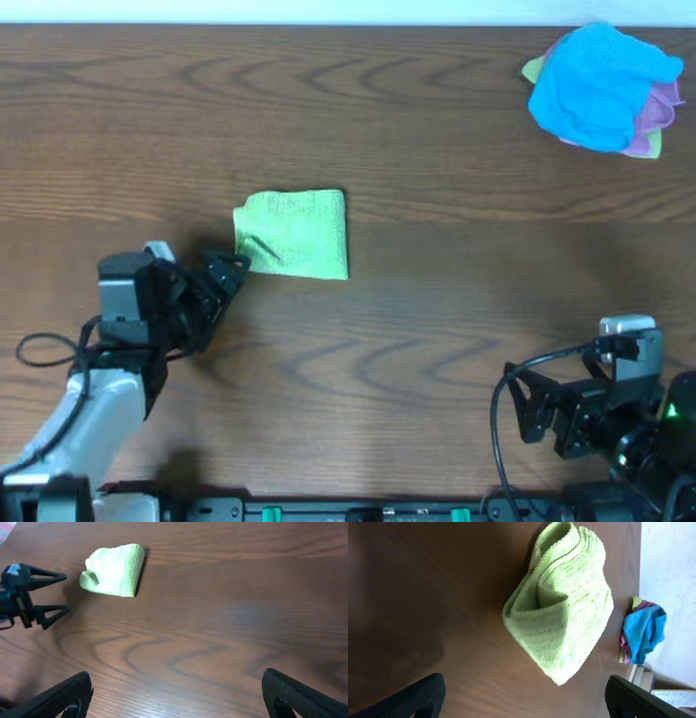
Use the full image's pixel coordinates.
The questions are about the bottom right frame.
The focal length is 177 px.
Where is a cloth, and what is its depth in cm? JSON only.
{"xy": [562, 608], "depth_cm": 11.9}
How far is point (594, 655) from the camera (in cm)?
38.0
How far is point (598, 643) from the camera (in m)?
0.38
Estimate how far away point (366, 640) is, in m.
0.08
